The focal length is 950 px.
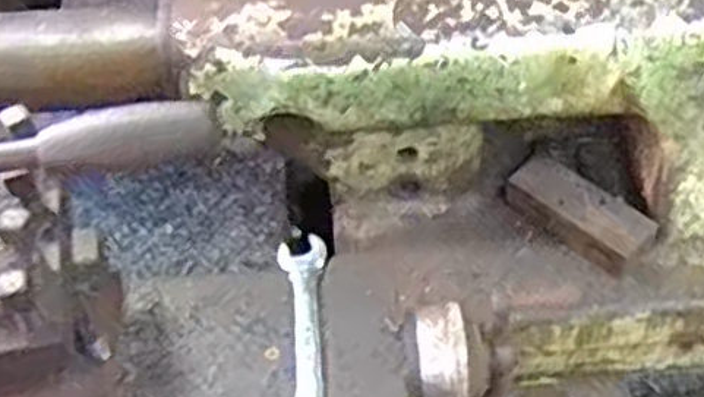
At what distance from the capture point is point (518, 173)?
720 mm

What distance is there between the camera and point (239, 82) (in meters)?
0.628

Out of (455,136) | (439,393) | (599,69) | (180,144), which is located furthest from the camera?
(455,136)

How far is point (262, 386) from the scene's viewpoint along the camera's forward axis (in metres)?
0.562

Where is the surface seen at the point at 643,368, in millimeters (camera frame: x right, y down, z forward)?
(229, 134, 732)

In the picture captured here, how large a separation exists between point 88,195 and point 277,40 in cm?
20.9

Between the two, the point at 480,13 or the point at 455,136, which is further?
the point at 455,136

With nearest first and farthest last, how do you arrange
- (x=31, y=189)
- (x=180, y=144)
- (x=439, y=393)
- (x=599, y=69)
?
(x=180, y=144) < (x=31, y=189) < (x=439, y=393) < (x=599, y=69)

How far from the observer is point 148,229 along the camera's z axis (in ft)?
2.377

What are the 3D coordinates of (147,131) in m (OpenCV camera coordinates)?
(-0.092, -0.030, 0.436)

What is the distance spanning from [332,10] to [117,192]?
0.240m

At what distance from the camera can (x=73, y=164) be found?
0.436 m

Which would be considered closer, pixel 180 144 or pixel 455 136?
pixel 180 144

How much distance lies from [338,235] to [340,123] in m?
0.119

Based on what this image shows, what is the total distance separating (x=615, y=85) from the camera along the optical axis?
63.4 cm

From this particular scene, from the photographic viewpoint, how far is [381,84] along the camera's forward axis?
24.80 inches

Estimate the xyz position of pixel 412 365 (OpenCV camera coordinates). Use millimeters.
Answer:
(36, 99, 564)

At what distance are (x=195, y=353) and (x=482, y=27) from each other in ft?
0.895

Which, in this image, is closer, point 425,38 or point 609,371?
point 425,38

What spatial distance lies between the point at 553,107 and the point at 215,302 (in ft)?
0.870

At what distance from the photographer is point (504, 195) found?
73.9 cm

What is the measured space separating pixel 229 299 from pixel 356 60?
174 millimetres

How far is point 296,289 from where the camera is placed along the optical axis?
0.598 m
